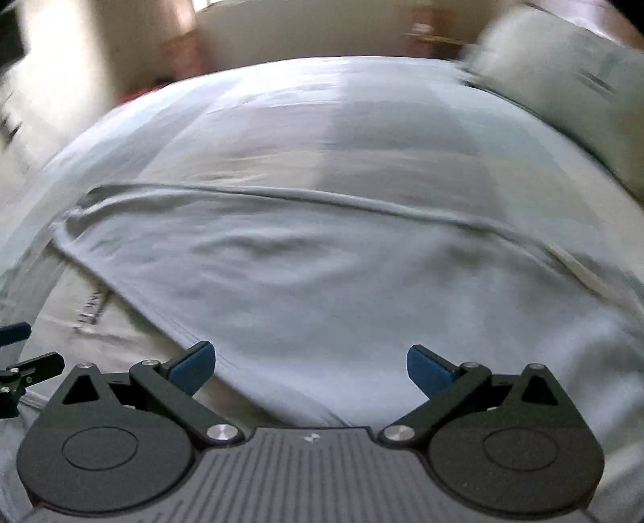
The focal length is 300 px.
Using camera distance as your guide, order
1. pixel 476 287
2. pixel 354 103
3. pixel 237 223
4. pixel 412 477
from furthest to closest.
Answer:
pixel 354 103 → pixel 237 223 → pixel 476 287 → pixel 412 477

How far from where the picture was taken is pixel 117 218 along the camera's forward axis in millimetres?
391

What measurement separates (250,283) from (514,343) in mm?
242

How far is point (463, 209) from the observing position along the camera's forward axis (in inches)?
12.43

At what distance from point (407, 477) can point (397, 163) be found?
41.0 centimetres

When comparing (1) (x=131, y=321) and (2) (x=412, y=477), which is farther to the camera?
(1) (x=131, y=321)

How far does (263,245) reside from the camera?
1.021 ft

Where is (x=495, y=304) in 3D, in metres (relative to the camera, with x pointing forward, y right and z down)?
(0.233, 0.164, 0.020)

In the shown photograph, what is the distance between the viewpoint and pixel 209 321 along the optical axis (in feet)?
0.850

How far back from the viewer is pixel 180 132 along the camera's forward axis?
583mm

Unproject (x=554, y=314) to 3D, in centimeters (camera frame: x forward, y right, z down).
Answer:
(21.6, 23.0, 3.0)

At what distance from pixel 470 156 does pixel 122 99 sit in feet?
9.897

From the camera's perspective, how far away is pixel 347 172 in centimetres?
38.1

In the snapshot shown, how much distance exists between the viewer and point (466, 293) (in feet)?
0.806

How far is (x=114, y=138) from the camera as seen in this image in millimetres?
697

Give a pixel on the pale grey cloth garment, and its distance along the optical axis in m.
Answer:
[322,274], 0.279 m

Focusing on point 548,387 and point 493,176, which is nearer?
point 548,387

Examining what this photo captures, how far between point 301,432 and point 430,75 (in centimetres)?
103.4
